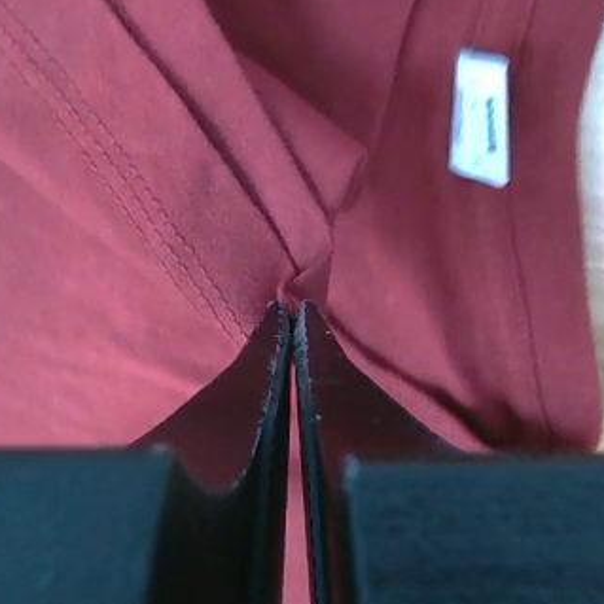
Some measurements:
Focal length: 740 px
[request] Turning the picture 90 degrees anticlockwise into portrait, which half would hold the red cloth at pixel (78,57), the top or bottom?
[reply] bottom
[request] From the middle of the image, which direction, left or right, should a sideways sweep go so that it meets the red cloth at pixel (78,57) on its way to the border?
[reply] left
